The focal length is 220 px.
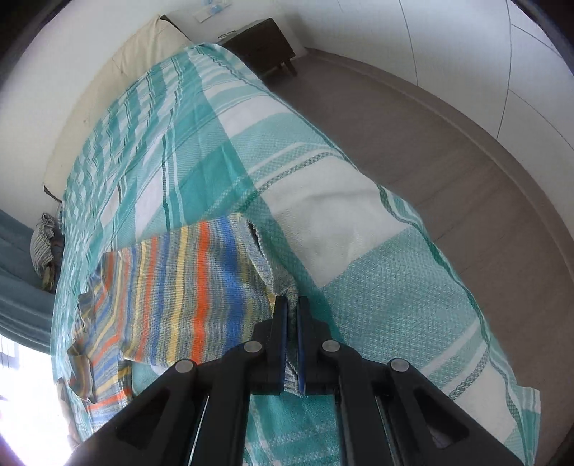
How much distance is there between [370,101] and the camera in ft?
2.391

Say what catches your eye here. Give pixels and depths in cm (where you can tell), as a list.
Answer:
- sweater [179,297]: 15.2 cm
- dark nightstand [261,47]

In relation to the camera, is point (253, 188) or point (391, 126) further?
point (391, 126)

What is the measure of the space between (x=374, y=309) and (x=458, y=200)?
59.4 cm

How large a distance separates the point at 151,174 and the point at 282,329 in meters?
0.297

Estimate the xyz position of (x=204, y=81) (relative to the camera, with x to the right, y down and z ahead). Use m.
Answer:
(-0.197, -0.377, 0.372)

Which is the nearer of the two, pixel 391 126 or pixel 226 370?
pixel 226 370

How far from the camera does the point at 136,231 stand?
233 millimetres

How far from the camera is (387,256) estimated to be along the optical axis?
10.5cm

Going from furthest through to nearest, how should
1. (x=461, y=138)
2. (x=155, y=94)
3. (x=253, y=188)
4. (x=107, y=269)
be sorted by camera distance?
(x=155, y=94)
(x=461, y=138)
(x=107, y=269)
(x=253, y=188)

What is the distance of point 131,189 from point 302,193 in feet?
1.099

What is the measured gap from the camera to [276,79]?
1.124m

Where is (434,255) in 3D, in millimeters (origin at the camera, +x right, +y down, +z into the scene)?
(80, 5, 104)

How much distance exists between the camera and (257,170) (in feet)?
0.499

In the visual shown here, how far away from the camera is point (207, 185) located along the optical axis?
17.5cm

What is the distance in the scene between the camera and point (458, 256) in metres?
0.445

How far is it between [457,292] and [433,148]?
68.4cm

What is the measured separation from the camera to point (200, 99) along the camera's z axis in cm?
29.0
